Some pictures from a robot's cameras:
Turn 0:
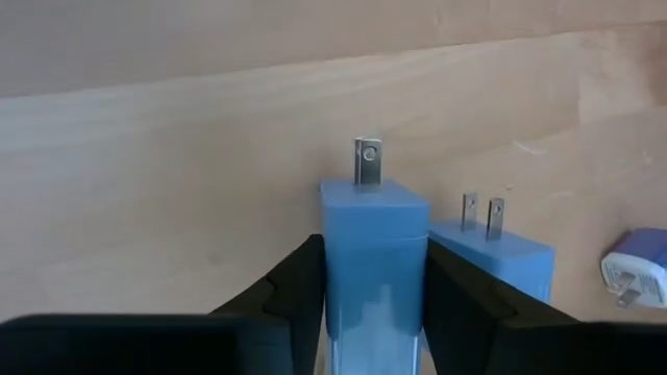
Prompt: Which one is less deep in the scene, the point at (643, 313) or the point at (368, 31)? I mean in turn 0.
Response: The point at (368, 31)

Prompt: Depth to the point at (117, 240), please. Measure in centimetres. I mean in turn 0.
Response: Approx. 10.6 cm

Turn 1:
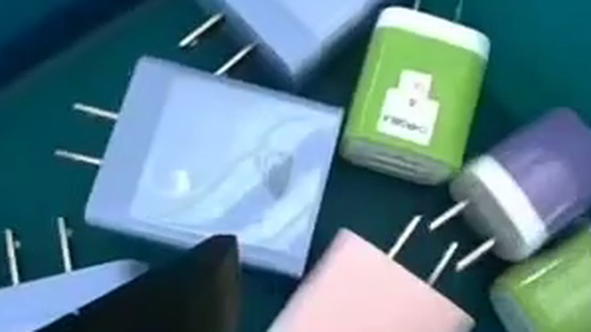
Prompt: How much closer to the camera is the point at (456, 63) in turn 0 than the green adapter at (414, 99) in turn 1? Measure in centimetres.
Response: 2.4 cm

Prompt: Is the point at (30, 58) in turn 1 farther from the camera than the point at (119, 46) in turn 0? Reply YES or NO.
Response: YES

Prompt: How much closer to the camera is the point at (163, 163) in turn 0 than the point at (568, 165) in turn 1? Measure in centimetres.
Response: 5.7 cm

